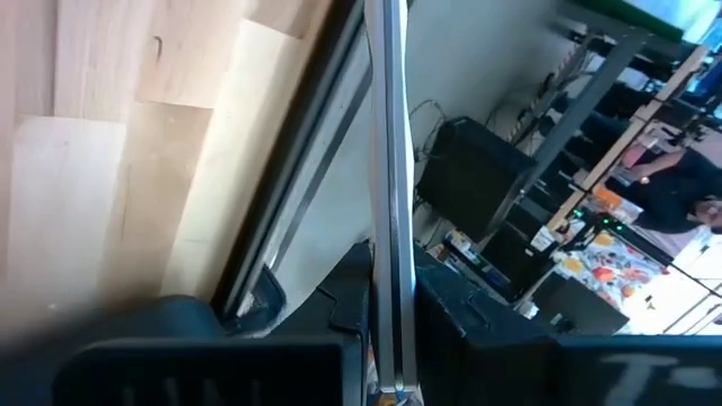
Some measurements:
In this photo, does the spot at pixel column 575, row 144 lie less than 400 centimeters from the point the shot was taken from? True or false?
true

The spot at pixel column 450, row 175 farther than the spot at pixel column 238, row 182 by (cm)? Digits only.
201

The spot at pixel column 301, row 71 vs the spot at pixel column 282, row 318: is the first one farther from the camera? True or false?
false

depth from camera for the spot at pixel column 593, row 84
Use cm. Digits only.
239

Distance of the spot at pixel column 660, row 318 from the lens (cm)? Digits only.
375

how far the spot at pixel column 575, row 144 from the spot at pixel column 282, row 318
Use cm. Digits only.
266

